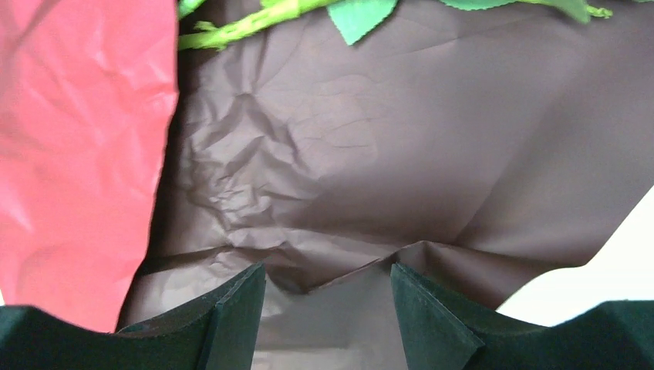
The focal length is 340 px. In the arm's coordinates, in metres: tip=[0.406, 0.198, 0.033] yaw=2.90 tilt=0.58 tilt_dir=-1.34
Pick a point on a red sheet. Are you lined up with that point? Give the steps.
Red sheet: at (89, 92)
Where the gripper would land: (339, 252)
Error right in the picture ≈ -0.133 m
Error up in the picture ≈ 0.080 m
Picture right, in the arm's axes = (cos(yaw), sin(yaw)) = (cos(2.90), sin(2.90)) = (-0.971, 0.239)
Picture up, in the arm's axes = (-sin(yaw), cos(yaw)) = (-0.239, -0.971)
Move = error right · picture right + error up · picture up = -0.133 · (-0.971, 0.239) + 0.080 · (-0.239, -0.971) = (0.110, -0.109) m
Target = tip + move = (0.406, 0.198) + (0.110, -0.109) = (0.516, 0.089) m
Distance to move = √(0.110² + (-0.109)²) = 0.155 m
Lined up (within 0.02 m)? 0.155 ≥ 0.02, so no
